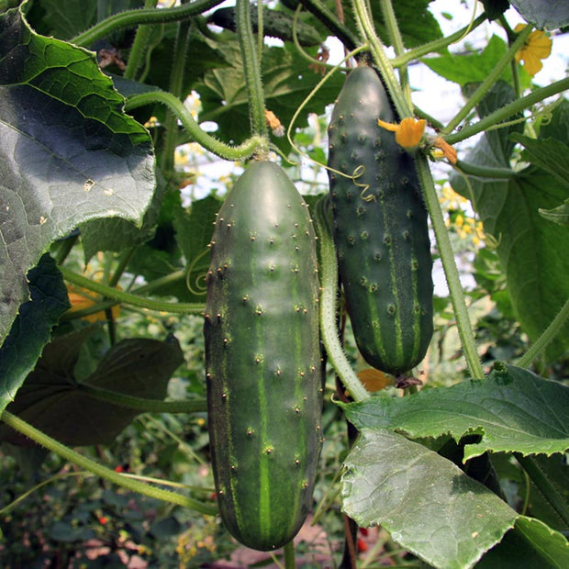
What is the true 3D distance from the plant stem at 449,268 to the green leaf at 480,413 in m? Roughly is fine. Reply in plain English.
Somewhere around 0.07 m.
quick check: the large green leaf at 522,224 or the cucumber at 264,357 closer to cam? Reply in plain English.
That's the cucumber.
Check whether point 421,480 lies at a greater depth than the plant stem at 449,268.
Nope.
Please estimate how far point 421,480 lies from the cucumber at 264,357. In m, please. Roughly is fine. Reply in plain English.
Around 0.08 m, point to point.
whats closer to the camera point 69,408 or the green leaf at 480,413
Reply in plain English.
I'd say the green leaf at 480,413.
